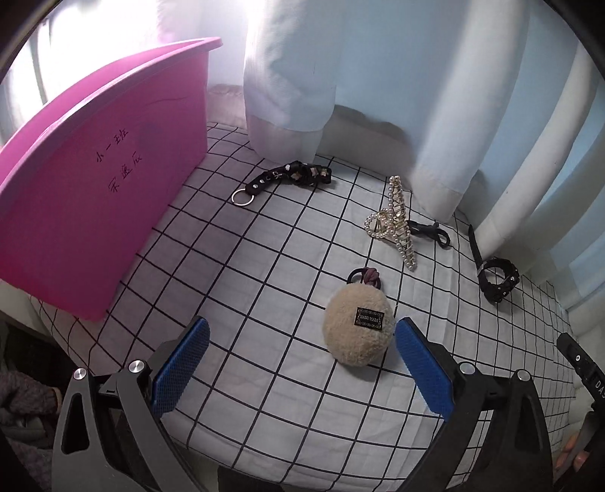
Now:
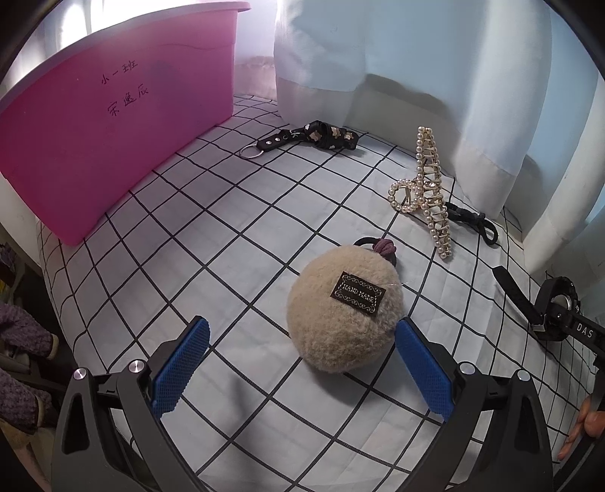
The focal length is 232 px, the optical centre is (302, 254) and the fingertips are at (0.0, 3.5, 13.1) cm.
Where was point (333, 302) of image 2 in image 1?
[357, 327]
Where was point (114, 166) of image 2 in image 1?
[122, 238]
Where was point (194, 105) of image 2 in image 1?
[178, 157]
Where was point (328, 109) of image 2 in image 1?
[304, 149]
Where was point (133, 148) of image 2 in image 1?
[135, 216]
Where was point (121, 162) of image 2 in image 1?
[127, 232]
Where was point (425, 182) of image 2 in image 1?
[394, 218]
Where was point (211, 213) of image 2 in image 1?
[232, 267]
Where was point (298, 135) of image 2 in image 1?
[280, 176]
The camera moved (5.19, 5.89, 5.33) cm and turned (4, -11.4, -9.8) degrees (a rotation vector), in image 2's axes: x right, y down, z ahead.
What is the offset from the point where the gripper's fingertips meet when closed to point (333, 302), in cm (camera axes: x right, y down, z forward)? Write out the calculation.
Match in image 1: (357, 327)
Lens distortion: too large to triangulate
Depth ≈ 11.2 cm
Right of the camera = (x − centre x) × depth / focal length = (333 − 302) × 11.2 / 232 = 1.5 cm
Down from the camera = (y − centre y) × depth / focal length = (302 − 254) × 11.2 / 232 = 2.3 cm
From the fingertips = (right, down, depth) − fingertips = (1.5, 2.3, 11.2) − (0.0, 3.5, 13.1) = (1.5, -1.2, -1.9) cm
Would closing now pinch that exact spot? maybe
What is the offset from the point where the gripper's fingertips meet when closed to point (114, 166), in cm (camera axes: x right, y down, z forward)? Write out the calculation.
Match in image 1: (122, 238)
Lens distortion: too large to triangulate
Depth ≈ 16.6 cm
Right of the camera ≈ -19.3 cm
Down from the camera ≈ -9.0 cm
From the fingertips = (right, down, depth) − fingertips = (-19.3, -9.0, 16.6) − (0.0, 3.5, 13.1) = (-19.3, -12.5, 3.5) cm
Would closing now pinch that exact spot? no
